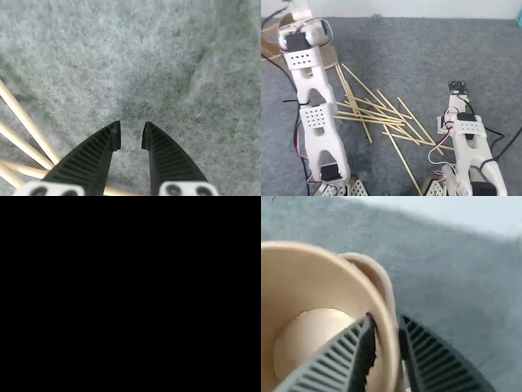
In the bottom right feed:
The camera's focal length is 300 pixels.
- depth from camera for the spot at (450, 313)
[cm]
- That's 31.1 cm.
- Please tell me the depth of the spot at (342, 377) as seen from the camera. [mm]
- It's 96 mm away.
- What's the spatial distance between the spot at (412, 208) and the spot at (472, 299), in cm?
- It's about 12.4 cm.
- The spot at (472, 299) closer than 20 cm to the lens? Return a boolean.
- False
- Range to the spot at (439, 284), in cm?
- It's 32.4 cm away.
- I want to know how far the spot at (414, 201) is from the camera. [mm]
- It's 334 mm away.
